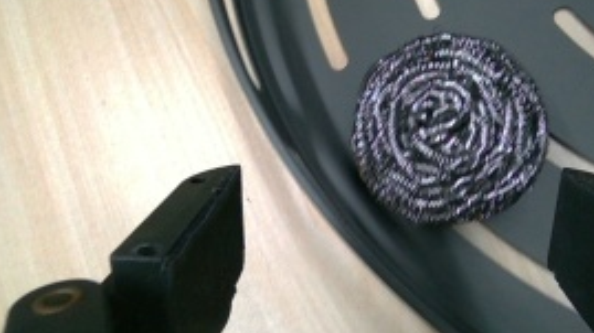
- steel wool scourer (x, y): column 451, row 129
